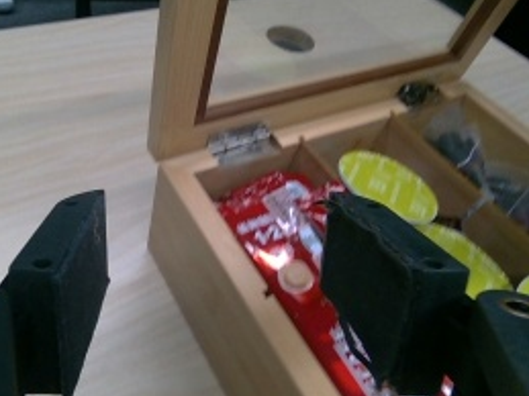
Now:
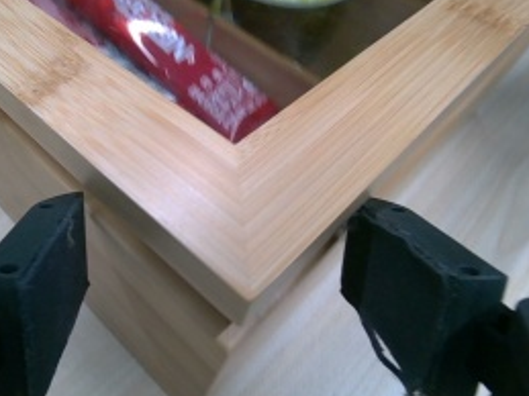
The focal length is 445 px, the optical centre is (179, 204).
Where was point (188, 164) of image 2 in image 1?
out of view
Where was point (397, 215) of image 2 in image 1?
on the gripper
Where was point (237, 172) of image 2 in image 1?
out of view
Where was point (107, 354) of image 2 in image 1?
out of view
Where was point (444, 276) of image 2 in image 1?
on the gripper
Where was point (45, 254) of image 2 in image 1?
on the gripper
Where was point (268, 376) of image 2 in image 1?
out of view
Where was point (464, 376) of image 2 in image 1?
on the gripper
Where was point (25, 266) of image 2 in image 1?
on the gripper
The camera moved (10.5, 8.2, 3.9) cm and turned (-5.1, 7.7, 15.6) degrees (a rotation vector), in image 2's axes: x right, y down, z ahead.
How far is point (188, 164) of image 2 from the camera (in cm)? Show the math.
In image 1: out of view, so can't triangulate
Depth by eye ~ 7.9 cm
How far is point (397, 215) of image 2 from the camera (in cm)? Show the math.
In image 1: it moves with the camera, so can't triangulate
Depth by eye ~ 8.3 cm
